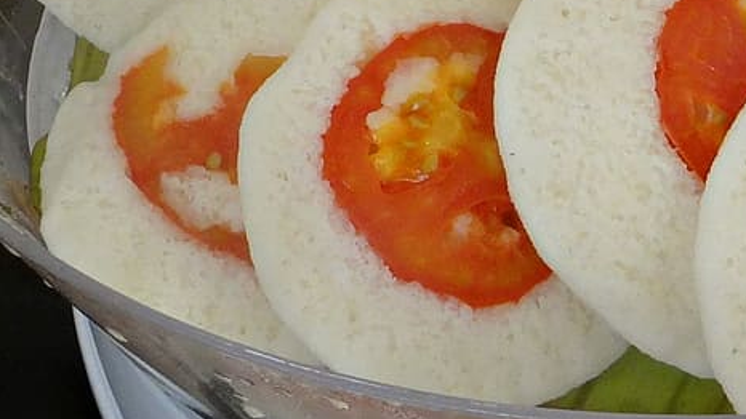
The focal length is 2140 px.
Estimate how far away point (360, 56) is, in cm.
41.6
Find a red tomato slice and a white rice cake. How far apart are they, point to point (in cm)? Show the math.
Red tomato slice: at (433, 167), depth ≈ 40.6 cm
White rice cake: at (615, 104), depth ≈ 40.3 cm
Difference across the image ≈ 3.7 cm
Depth difference = 40.6 − 40.3 = 0.3 cm
Total distance = √(difference across the image² + depth difference²) = √(3.7² + 0.3²) = 3.7 cm
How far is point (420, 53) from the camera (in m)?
0.420
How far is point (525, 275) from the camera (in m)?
0.402
